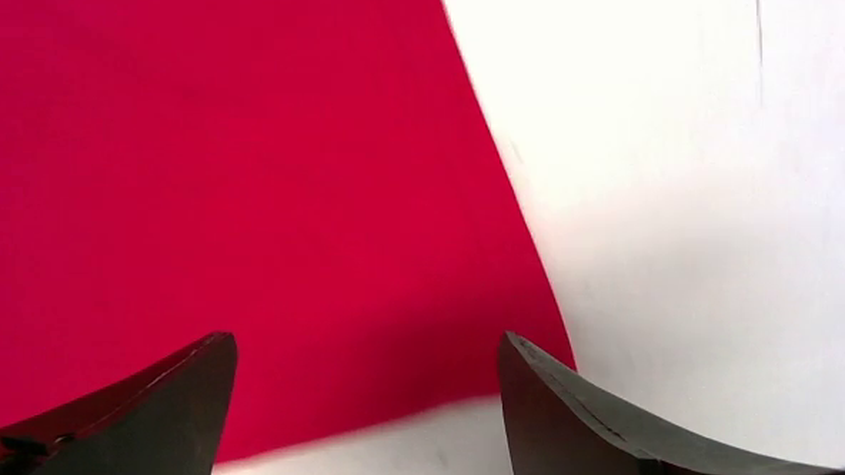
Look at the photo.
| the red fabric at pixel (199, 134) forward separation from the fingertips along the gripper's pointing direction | 0.126 m |
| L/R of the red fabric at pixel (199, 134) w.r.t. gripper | left |
